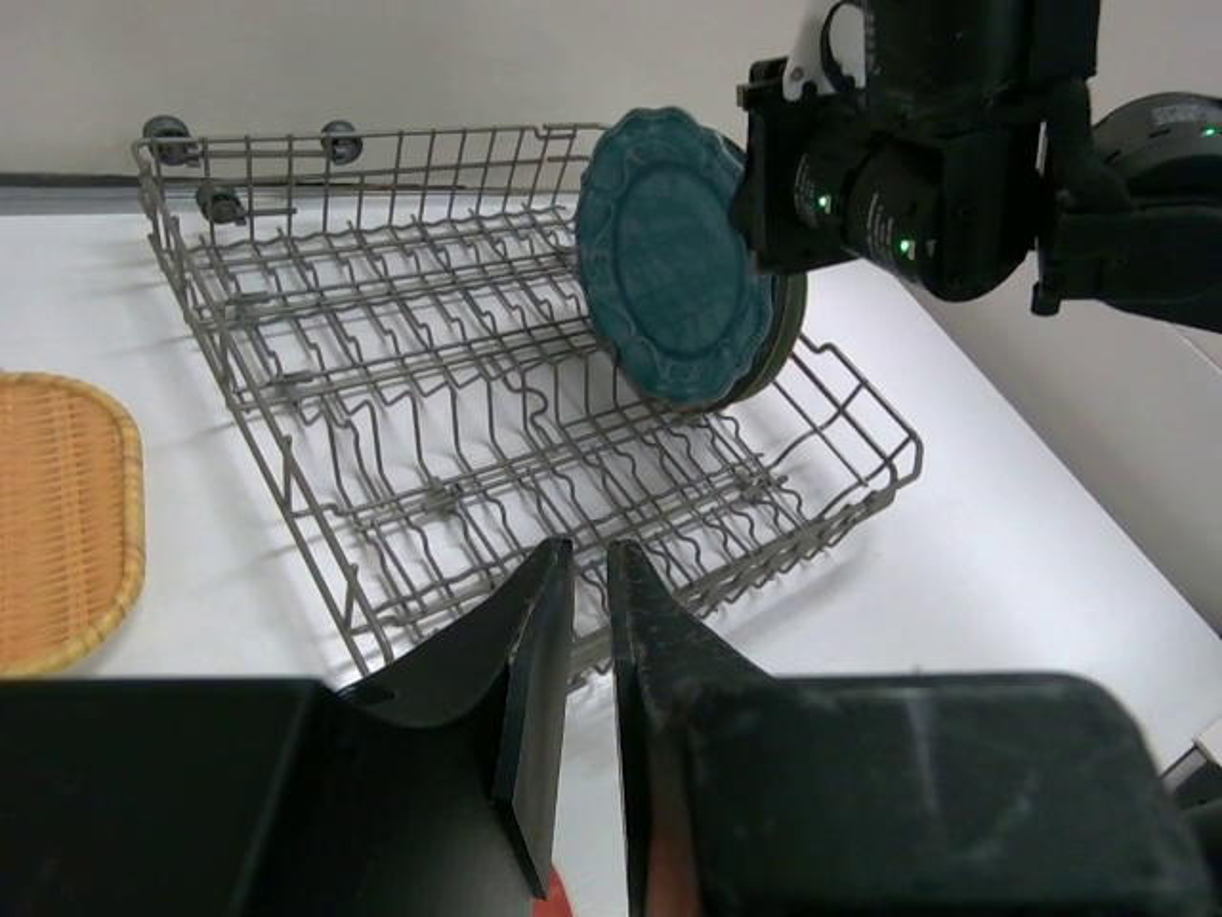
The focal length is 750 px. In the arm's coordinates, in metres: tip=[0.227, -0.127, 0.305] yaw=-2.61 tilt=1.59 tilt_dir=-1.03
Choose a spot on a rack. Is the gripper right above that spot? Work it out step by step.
Rack: pixel (478, 421)
Going straight down, the gripper lands at: (418, 871)
Gap right in the image ≈ -0.005 m, after correcting for the viewing angle (in raw pixels, the point is right of the landing spot)
Gap up in the image ≈ 0.301 m
Image right, in the arm's axes = (cos(yaw), sin(yaw)) = (cos(-2.61), sin(-2.61)) = (-0.862, -0.507)
Image up, in the arm's axes = (-sin(yaw), cos(yaw)) = (0.507, -0.862)
Move = gap right × image right + gap up × image up = -0.005 × (-0.862, -0.507) + 0.301 × (0.507, -0.862) = (0.157, -0.257) m
Target = tip + move = (0.227, -0.127) + (0.157, -0.257) = (0.384, -0.384) m
Distance to move = √(0.157² + (-0.257)²) = 0.301 m
Lined up (within 0.02 m)? 0.301 ≥ 0.02, so no
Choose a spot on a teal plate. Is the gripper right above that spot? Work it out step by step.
Teal plate: pixel (673, 258)
Going straight down, the gripper lands at: (418, 871)
Gap right in the image ≈ 0.104 m
Gap up in the image ≈ 0.378 m
Image right, in the arm's axes = (cos(yaw), sin(yaw)) = (cos(-2.61), sin(-2.61)) = (-0.862, -0.507)
Image up, in the arm's axes = (-sin(yaw), cos(yaw)) = (0.507, -0.862)
Move = gap right × image right + gap up × image up = 0.104 × (-0.862, -0.507) + 0.378 × (0.507, -0.862) = (0.102, -0.379) m
Target = tip + move = (0.227, -0.127) + (0.102, -0.379) = (0.329, -0.506) m
Distance to move = √(0.102² + (-0.379)²) = 0.392 m
Lined up (within 0.02 m)? 0.392 ≥ 0.02, so no
